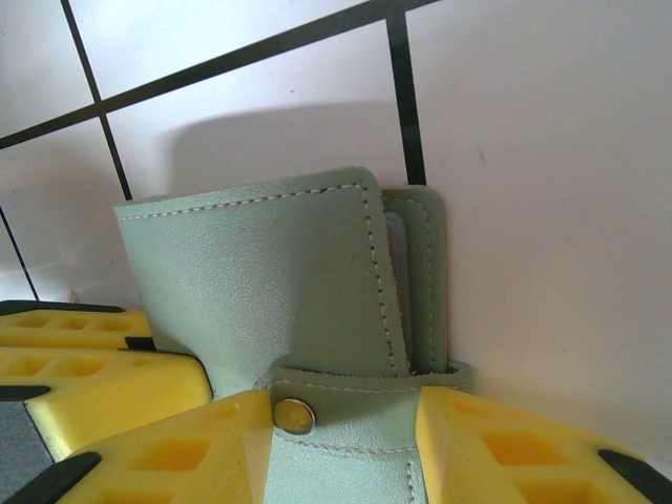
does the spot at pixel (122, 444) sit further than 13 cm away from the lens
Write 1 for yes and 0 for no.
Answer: 0
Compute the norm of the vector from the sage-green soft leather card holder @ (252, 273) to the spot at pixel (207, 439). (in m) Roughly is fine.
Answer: 0.04 m.
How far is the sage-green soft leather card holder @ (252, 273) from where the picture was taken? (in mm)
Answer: 92 mm.
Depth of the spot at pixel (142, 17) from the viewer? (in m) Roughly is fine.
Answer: 0.11 m.
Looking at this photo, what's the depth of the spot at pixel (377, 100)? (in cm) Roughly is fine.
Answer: 8 cm.
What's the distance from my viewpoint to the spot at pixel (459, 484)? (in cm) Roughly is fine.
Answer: 6 cm.
